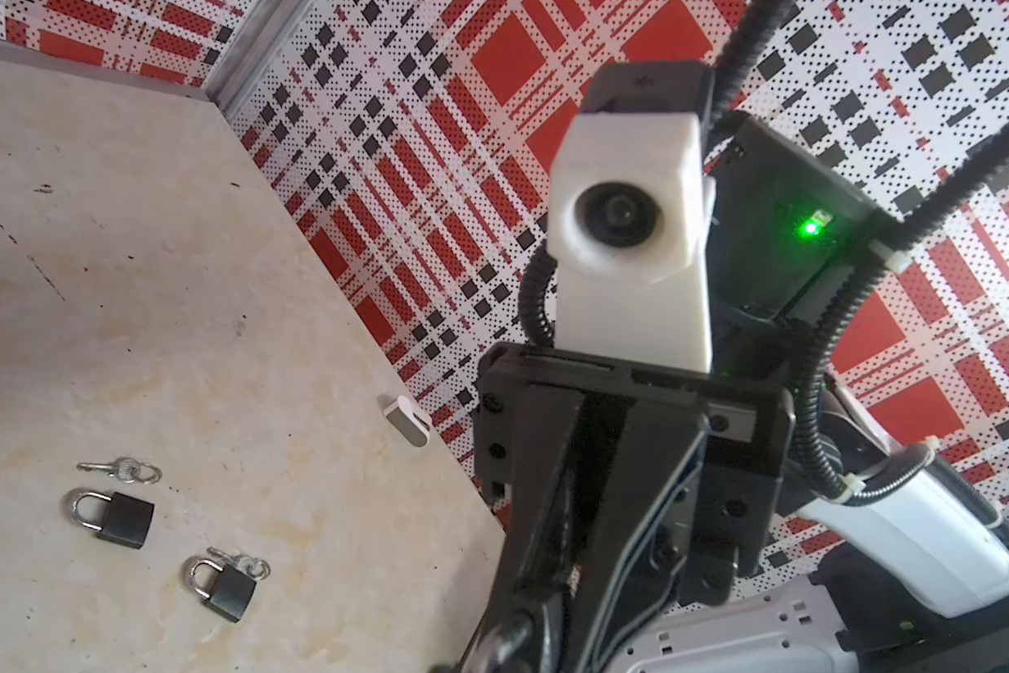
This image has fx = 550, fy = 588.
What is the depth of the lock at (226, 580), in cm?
40.5
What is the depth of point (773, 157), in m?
0.202
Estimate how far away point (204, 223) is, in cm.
61.2
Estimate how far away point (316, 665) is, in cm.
45.3
